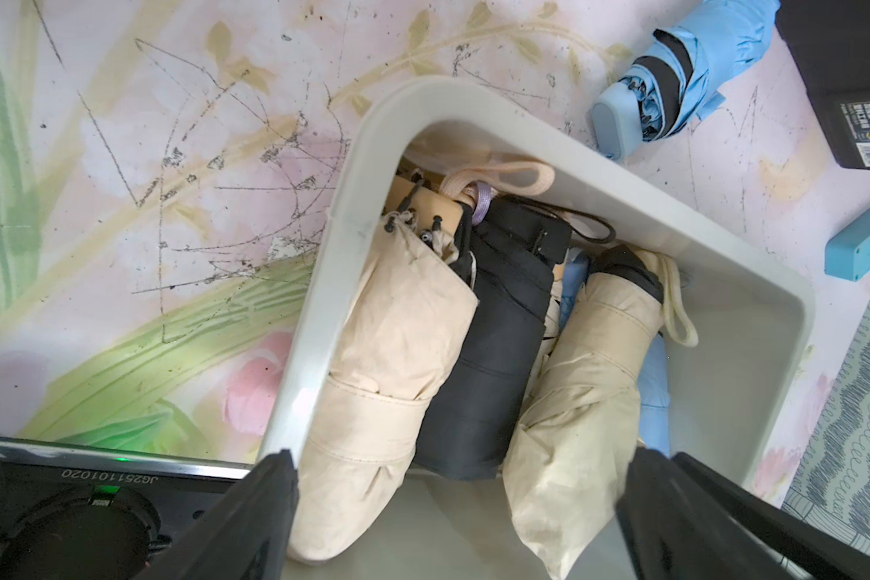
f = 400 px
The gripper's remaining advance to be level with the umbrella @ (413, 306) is 6.8 centimeters.
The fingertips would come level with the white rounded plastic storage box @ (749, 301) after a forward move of 15.9 centimeters.
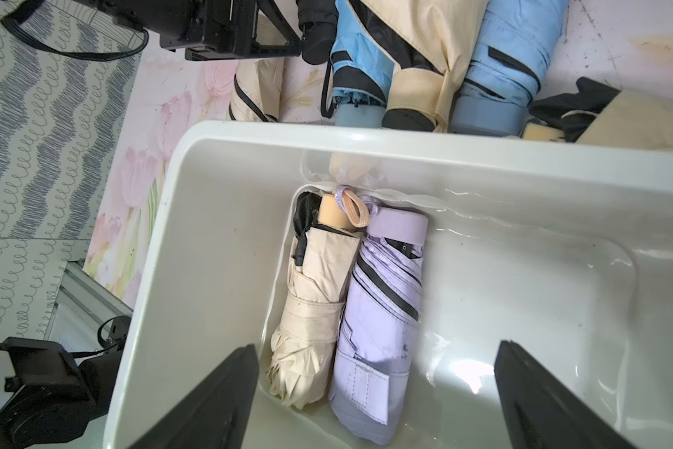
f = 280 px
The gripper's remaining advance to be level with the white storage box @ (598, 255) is 10.0 centimeters.
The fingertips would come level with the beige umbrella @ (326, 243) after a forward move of 12.5 centimeters.
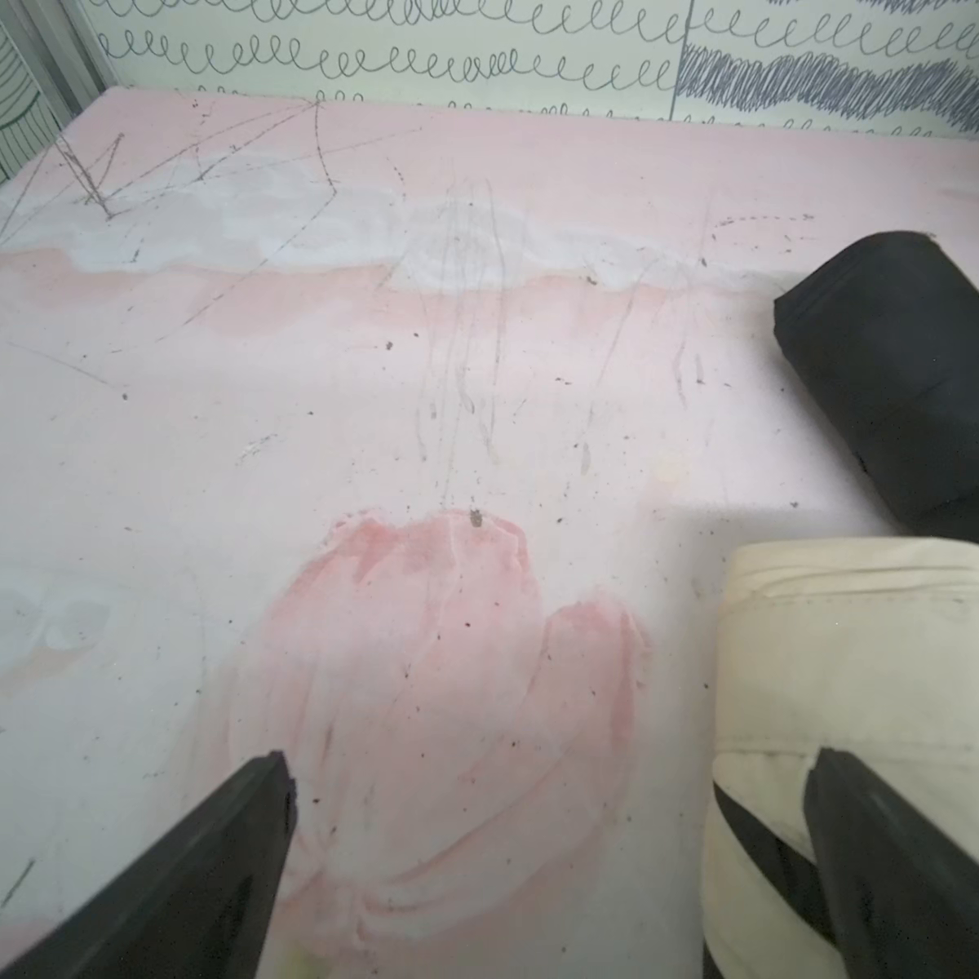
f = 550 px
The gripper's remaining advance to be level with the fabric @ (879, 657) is 2.1 centimeters.
